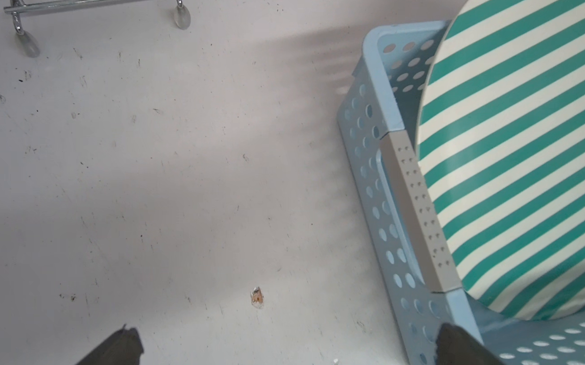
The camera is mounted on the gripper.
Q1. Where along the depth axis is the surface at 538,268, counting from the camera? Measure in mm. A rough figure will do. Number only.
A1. 257

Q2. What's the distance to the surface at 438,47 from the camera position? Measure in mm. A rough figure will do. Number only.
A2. 206

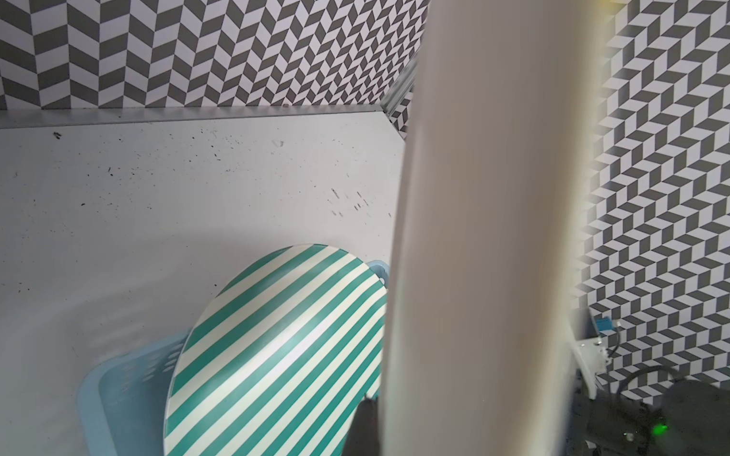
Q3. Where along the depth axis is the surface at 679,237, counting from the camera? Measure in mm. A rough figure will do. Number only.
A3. 575

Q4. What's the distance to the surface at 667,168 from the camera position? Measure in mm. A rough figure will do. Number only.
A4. 553

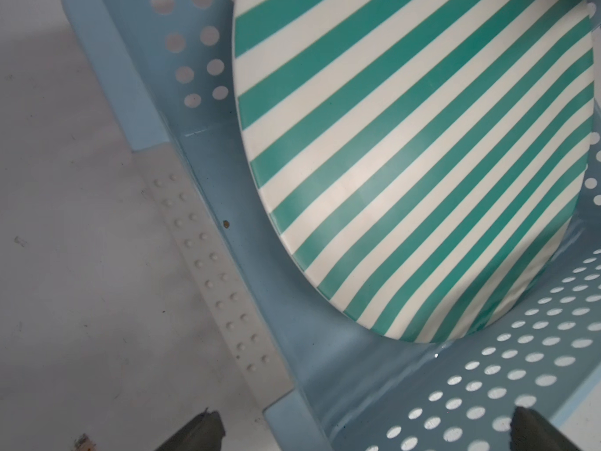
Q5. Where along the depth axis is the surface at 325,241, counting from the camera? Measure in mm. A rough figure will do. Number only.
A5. 137

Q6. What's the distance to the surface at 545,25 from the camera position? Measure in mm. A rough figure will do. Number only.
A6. 177

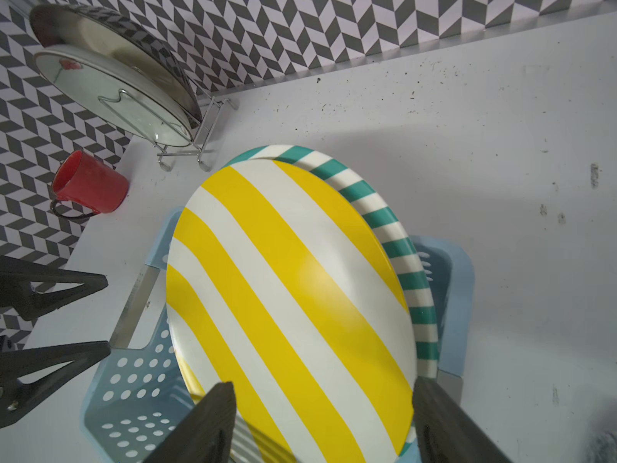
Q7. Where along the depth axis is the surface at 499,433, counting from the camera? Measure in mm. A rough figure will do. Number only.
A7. 182

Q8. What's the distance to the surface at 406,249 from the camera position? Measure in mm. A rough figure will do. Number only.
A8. 148

